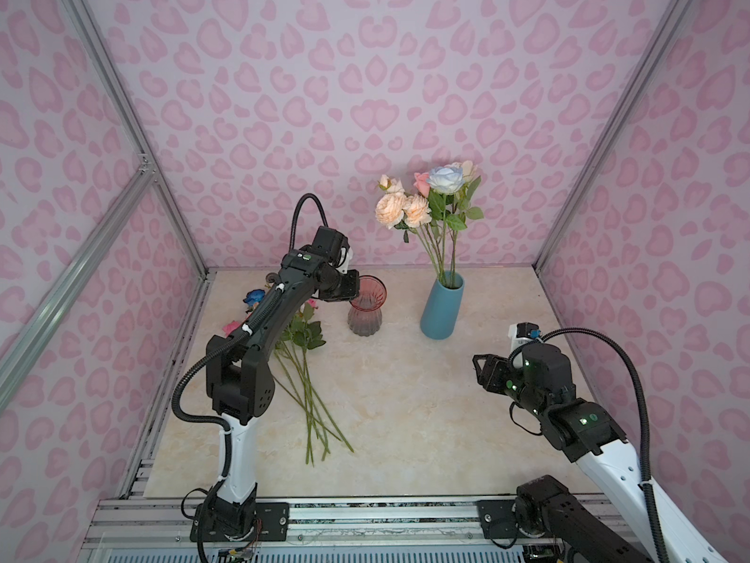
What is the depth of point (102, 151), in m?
0.799
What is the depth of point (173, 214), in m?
1.064
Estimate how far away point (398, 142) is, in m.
0.943
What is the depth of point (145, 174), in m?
0.911
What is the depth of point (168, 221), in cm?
107.3
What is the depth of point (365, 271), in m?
1.230
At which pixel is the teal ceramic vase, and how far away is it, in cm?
(438, 321), 103.4 cm
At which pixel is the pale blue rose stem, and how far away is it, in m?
(445, 181), 0.732 m
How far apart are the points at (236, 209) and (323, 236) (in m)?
0.496
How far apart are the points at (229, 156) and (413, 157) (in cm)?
50.0
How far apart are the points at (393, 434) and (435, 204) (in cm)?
55.7
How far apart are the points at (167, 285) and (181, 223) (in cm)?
19.9
